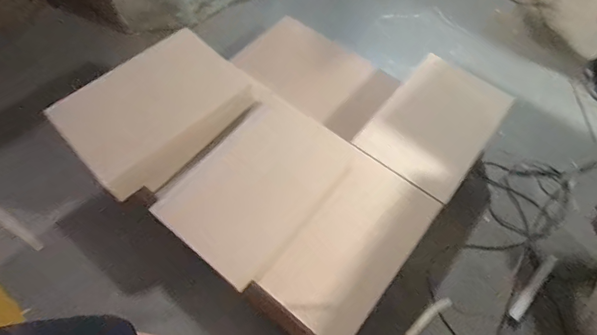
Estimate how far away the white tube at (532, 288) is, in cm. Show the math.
Opposite edges: (554, 255), (511, 318)
Actual span: about 27.4 cm
Apparent span = sqrt((554 - 511)^2 + (318 - 255)^2) = 76 px
Focal length: about 380 px
Distance = focal length * actual span / apparent span = 380 * 27.4 / 76 = 137.0 cm
